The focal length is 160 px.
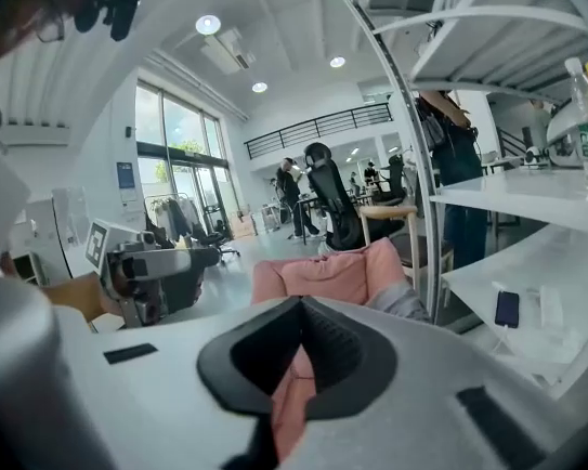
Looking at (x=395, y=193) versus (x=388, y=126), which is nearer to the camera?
(x=395, y=193)

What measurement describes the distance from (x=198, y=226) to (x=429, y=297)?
143.60 inches

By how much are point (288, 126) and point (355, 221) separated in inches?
241.43

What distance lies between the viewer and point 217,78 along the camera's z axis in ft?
11.697

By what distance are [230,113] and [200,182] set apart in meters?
3.403

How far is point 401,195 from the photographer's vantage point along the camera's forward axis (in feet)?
8.089

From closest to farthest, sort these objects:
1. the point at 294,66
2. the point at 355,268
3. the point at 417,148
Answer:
the point at 417,148 < the point at 355,268 < the point at 294,66

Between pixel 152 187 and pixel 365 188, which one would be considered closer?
pixel 152 187

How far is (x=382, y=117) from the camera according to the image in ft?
15.548

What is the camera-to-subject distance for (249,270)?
2.535 m

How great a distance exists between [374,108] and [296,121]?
3085mm

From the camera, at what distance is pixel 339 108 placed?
494.6cm

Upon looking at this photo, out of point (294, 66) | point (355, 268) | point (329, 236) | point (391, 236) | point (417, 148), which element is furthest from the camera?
point (294, 66)

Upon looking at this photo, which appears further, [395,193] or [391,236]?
[395,193]

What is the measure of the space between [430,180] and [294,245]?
8.791 ft

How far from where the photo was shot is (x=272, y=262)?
0.795m

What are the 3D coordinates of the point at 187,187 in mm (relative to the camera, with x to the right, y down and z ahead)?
(-2734, -1150, 3669)

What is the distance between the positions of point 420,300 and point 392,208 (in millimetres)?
368

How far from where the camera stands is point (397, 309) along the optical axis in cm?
46.2

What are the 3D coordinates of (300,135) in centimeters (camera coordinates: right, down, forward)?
(23.3, -380.4, 559.0)

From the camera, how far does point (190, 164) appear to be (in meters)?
3.706

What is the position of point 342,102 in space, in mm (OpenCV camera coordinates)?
(1830, -4969, 4830)

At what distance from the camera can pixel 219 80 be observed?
371.0 cm
